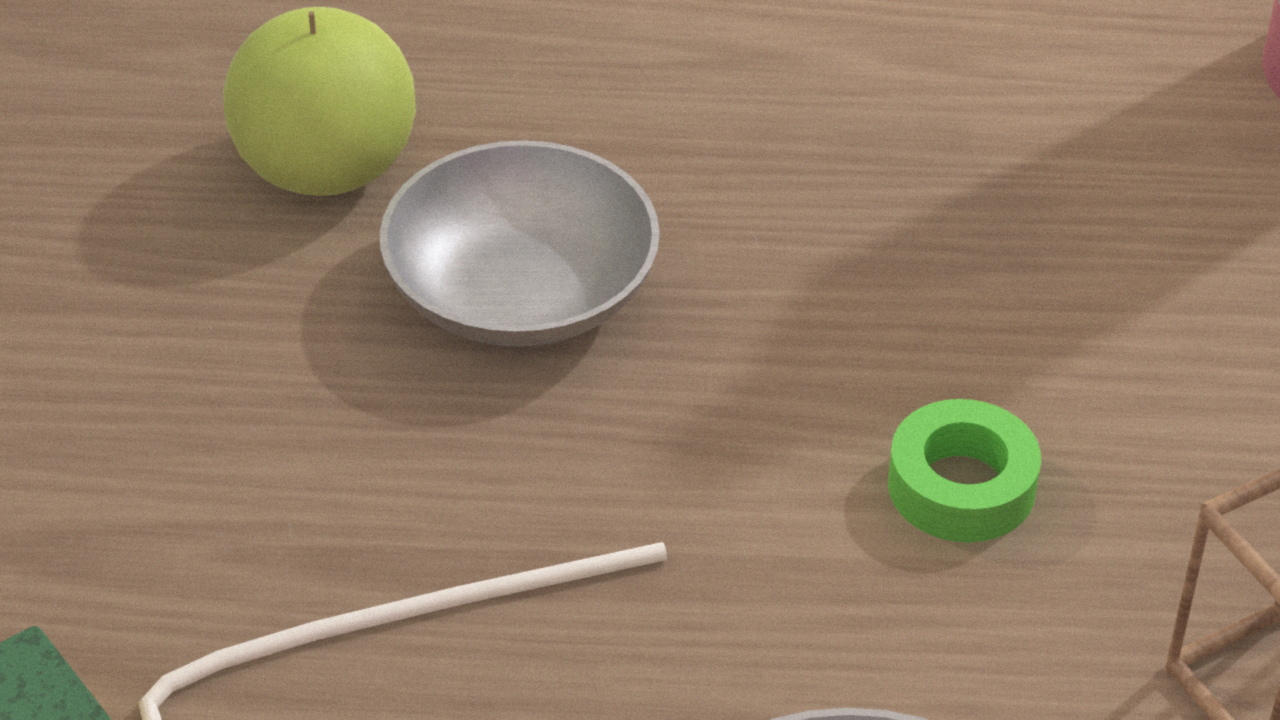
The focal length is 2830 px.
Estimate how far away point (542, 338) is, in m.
1.102
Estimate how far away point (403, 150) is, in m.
1.216
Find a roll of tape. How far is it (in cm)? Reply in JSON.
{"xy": [958, 501], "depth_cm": 105.1}
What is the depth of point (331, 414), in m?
1.106
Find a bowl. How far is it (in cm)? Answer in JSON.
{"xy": [519, 242], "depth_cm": 117.0}
